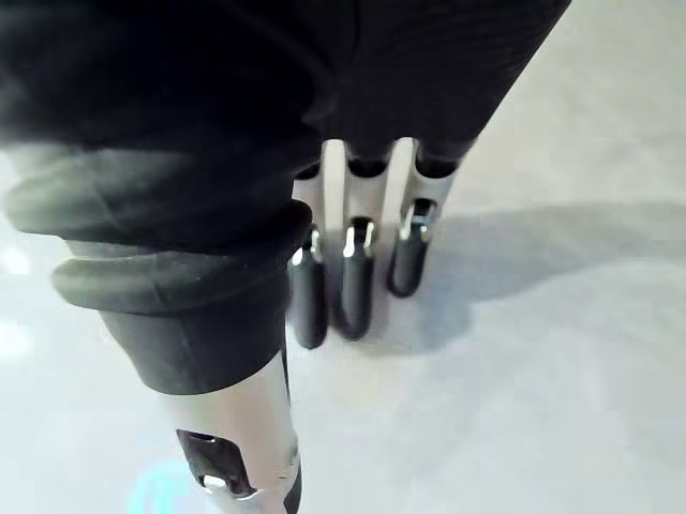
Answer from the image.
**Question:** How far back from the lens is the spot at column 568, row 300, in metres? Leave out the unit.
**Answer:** 0.153

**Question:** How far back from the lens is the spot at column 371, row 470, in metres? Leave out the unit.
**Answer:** 0.135

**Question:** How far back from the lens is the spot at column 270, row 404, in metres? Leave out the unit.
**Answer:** 0.080

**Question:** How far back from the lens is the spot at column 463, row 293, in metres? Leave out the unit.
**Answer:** 0.154

